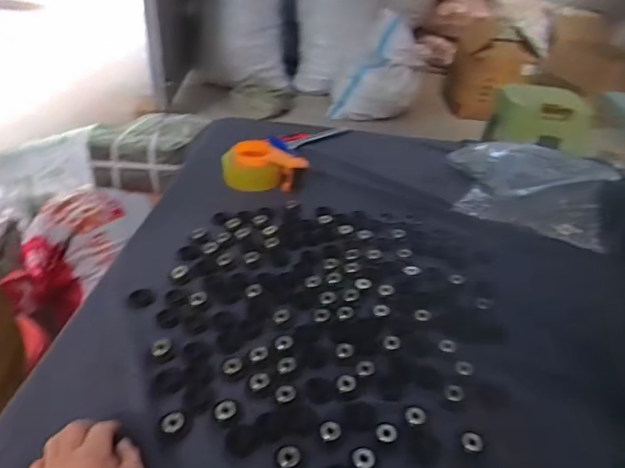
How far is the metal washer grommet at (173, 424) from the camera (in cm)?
51.7
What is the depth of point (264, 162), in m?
0.944
